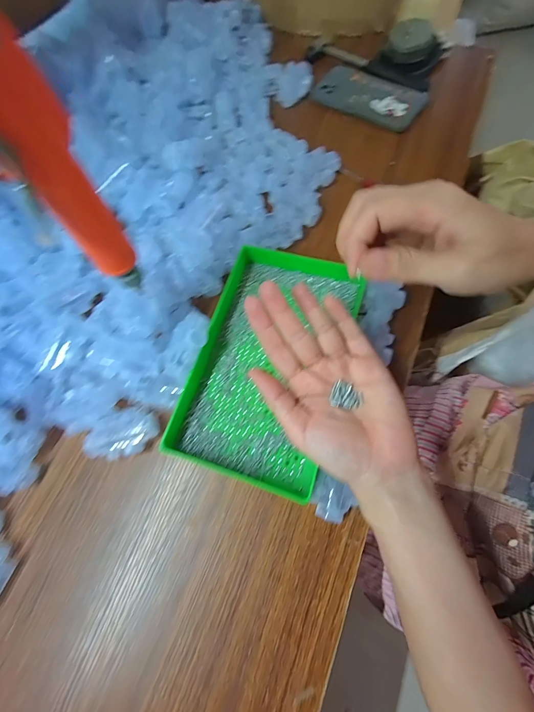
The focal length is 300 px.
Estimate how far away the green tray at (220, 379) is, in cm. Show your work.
Opposite edges: (315, 258), (232, 478)
True span across the line of sight ≈ 25.2 cm
Apparent span = √((315 - 232)² + (478 - 258)²) = 235 px
Distance from the camera = focal length × true span / apparent span = 300 × 25.2 / 235 = 32.2 cm
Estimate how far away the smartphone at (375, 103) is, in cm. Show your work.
Opposite edges: (318, 82), (417, 115)
True span across the line of sight ≈ 16.0 cm
Apparent span = √((417 - 318)² + (115 - 82)²) = 104 px
Distance from the camera = focal length × true span / apparent span = 300 × 16.0 / 104 = 46.2 cm
